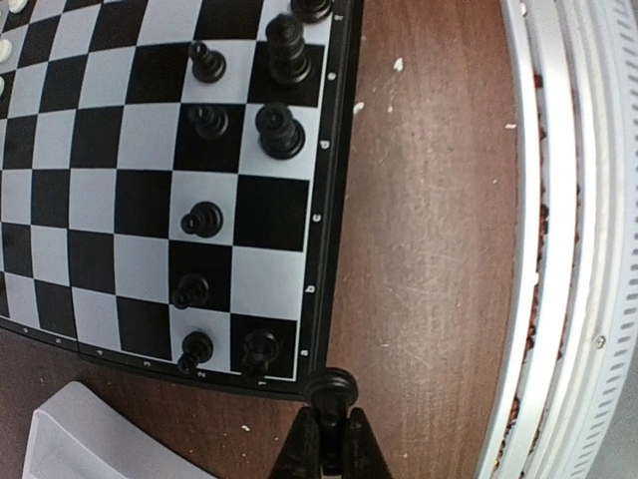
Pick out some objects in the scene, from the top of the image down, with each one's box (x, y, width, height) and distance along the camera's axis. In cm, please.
- chessboard: [0, 0, 363, 399]; 13.8 cm
- white metal frame: [477, 0, 161, 479]; 15.0 cm

